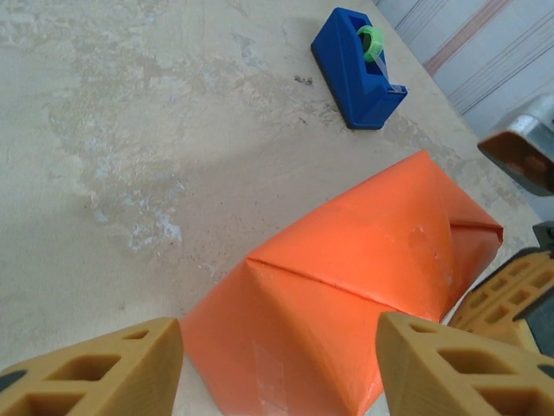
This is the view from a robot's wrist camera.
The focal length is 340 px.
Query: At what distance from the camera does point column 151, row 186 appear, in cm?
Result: 28.6 cm
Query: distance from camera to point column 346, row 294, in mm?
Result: 135 mm
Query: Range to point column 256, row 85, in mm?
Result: 402 mm
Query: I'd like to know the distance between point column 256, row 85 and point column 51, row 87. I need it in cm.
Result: 21.0 cm
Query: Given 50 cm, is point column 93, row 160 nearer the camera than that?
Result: yes
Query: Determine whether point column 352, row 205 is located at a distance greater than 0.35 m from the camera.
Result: no
